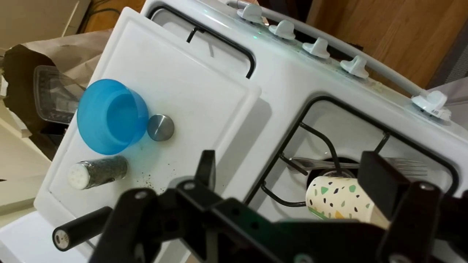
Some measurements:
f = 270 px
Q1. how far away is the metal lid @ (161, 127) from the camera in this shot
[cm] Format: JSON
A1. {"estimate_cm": 43.7}

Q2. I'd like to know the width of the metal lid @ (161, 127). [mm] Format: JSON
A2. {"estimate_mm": 45}

